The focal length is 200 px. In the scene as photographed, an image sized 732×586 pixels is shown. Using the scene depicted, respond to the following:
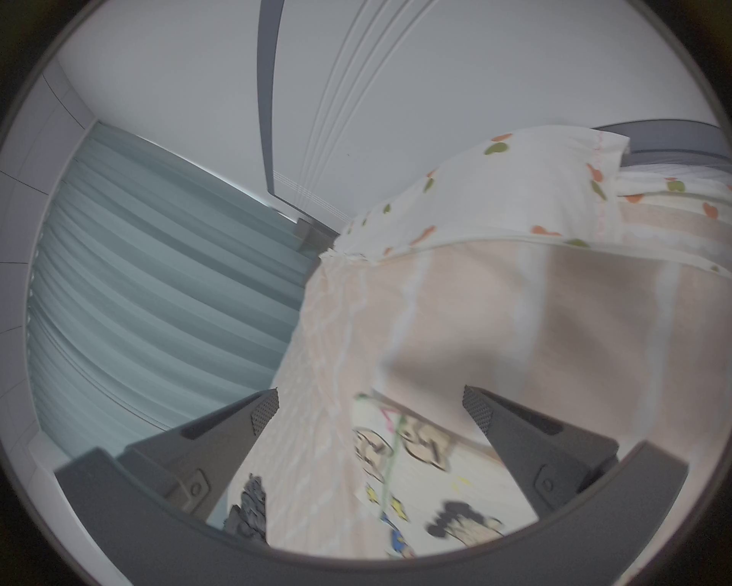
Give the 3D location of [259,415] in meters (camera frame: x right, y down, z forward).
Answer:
(-0.046, 0.053, 0.071)

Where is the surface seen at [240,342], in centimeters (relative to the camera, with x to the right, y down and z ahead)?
(-78.1, 30.4, 108.8)

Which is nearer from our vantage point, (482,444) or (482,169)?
(482,444)

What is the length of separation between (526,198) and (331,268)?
1.102 feet

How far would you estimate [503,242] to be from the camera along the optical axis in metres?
0.091

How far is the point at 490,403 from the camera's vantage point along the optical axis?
0.205ft

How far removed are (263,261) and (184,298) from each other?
1.816ft

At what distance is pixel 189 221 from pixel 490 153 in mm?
1484

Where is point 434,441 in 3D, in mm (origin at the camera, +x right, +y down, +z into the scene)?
(40, 85, 93)

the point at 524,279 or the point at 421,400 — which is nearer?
the point at 524,279

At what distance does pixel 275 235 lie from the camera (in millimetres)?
1217

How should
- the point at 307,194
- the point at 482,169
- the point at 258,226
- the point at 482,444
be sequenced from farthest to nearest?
the point at 258,226
the point at 307,194
the point at 482,169
the point at 482,444

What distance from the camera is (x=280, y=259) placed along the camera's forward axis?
124.7cm

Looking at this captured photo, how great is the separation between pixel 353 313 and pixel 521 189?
185 millimetres

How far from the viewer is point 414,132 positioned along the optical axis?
0.256 meters

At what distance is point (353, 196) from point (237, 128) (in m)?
0.451

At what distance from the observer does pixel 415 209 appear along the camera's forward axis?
230mm

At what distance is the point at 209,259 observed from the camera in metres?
0.999

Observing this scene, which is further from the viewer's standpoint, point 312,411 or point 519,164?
point 312,411

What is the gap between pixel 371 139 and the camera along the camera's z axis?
311 mm

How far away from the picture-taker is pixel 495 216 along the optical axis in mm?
115

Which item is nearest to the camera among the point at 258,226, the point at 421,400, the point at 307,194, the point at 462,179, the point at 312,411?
the point at 421,400

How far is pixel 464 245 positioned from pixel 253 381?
4.676ft
